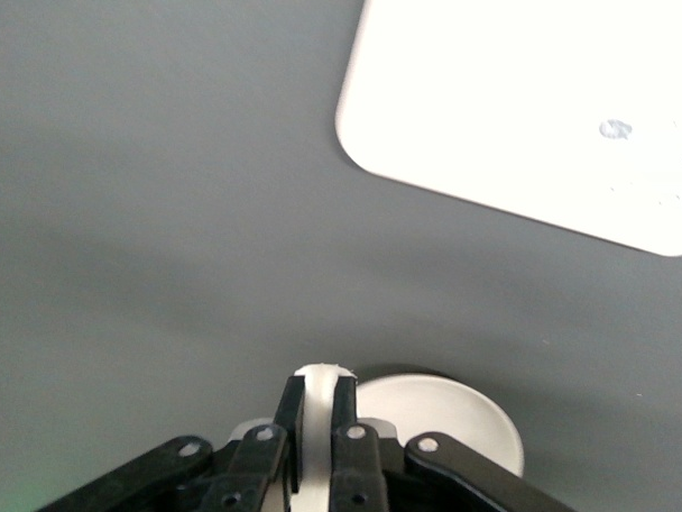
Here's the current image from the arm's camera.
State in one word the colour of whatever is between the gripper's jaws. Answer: White
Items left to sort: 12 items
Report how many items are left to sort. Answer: There are 12 items left to sort.
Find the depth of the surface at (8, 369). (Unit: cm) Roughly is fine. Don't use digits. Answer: Forty centimetres
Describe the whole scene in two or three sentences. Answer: The view looks onto a plain grey surface with soft shadows. A large flat white item with rounded corners and a few dark marks is at the upper right. At the bottom, a black gripper with visible screws has a narrow white object between its jaws, and a round white item is just to the right.
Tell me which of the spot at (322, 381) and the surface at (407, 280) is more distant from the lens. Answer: The surface at (407, 280)
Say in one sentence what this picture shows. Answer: A black gripper has a white object between its jaws above a grey surface, with a round white item beside it and a flat white item with rounded corners at the upper right.
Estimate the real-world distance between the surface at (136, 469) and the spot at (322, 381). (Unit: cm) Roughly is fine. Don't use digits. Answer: Six centimetres
